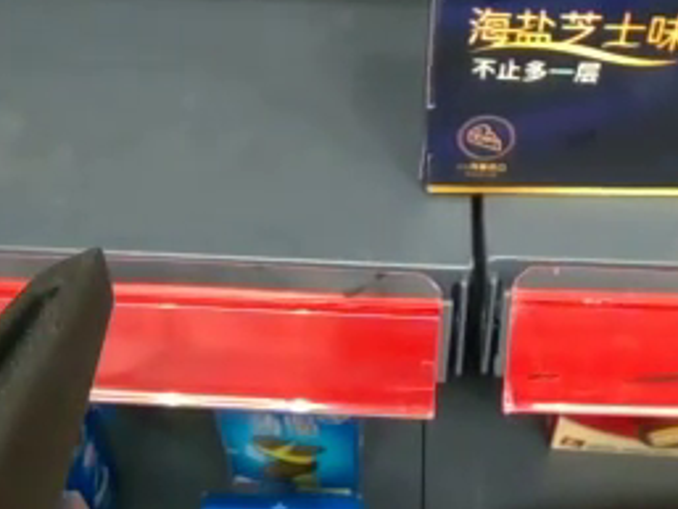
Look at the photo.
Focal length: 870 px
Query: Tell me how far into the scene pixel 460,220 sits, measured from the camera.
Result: 26.6 cm
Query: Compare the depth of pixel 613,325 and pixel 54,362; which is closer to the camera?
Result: pixel 54,362
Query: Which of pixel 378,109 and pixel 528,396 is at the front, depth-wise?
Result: pixel 528,396
